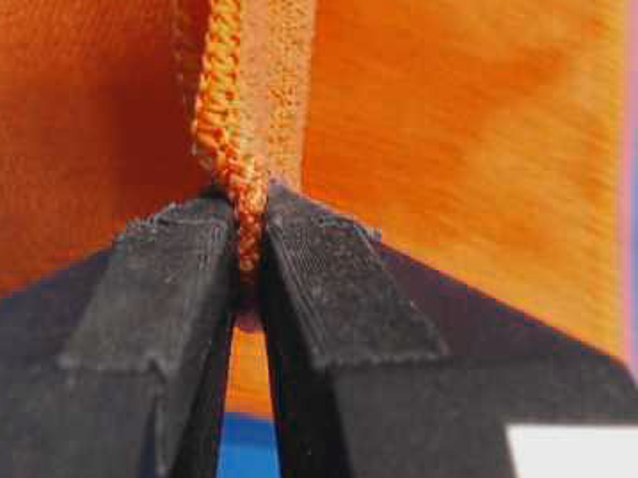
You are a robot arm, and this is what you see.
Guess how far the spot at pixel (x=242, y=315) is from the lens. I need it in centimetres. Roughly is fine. 15 centimetres.
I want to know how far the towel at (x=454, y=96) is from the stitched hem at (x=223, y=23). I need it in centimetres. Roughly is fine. 13 centimetres.
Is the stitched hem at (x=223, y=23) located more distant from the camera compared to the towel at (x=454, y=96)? No.
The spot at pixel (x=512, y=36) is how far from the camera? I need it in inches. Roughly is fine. 11 inches.
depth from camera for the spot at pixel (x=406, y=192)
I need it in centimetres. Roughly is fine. 25 centimetres.
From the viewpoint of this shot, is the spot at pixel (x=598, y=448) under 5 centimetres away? No.
